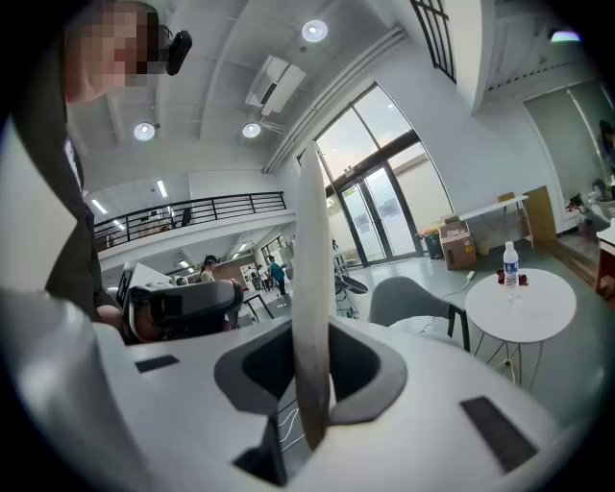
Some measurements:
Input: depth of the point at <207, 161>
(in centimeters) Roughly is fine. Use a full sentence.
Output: The point at <207, 161> sits 398 cm from the camera.
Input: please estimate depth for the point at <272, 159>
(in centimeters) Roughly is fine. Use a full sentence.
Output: The z-distance from the camera to the point at <272, 159> is 481 cm.
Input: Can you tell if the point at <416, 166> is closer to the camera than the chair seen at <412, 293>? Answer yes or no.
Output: no
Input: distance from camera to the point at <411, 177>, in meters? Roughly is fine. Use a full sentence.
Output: Relative to the camera, the point at <411, 177> sits at a depth of 2.70 m.
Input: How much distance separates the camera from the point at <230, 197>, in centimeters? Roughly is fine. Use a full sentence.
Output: Seen from the camera, the point at <230, 197> lies at a depth of 424 cm.
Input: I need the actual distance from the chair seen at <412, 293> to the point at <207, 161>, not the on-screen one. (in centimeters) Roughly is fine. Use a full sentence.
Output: The distance from the chair seen at <412, 293> to the point at <207, 161> is 619 cm.
